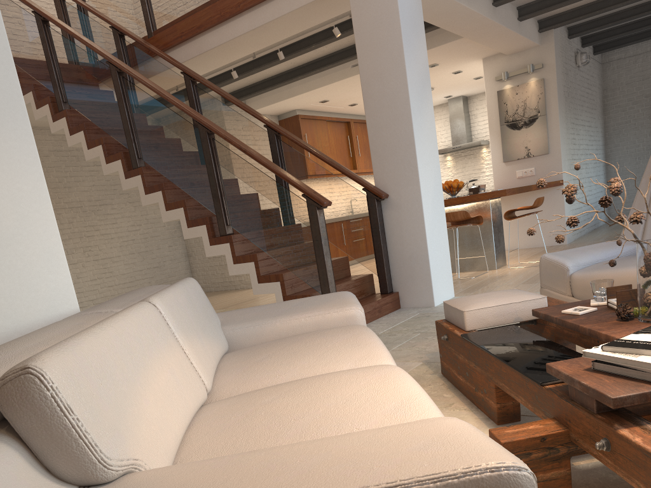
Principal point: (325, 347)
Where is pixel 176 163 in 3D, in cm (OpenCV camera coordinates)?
(-136, -167, 505)

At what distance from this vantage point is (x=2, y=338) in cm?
207

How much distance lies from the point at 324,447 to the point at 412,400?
42cm

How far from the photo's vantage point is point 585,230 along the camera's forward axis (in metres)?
9.07

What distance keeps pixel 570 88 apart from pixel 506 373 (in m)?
7.93

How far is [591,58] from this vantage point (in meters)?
9.38

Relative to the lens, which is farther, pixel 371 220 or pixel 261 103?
pixel 261 103

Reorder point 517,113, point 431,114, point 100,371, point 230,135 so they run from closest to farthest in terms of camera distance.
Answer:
1. point 100,371
2. point 230,135
3. point 431,114
4. point 517,113

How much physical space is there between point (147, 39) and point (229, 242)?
328 cm

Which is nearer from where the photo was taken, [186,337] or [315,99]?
[186,337]

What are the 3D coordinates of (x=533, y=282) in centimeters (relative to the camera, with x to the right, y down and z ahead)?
(203, -63, 539)

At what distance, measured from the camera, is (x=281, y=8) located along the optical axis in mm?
5294

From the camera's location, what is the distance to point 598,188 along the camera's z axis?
32.4ft

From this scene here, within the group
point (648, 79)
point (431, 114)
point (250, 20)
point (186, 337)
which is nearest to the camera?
point (186, 337)

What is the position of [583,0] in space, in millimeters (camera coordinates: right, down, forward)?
(3229, -4348, 6942)

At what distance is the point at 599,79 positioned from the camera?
9893 millimetres

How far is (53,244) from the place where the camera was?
2.22m

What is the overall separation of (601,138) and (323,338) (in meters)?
9.95

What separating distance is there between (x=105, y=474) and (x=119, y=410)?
0.18m

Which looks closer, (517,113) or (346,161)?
(517,113)

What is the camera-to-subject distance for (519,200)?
27.3ft

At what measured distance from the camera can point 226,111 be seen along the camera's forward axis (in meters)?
5.69

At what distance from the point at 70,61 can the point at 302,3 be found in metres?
2.38
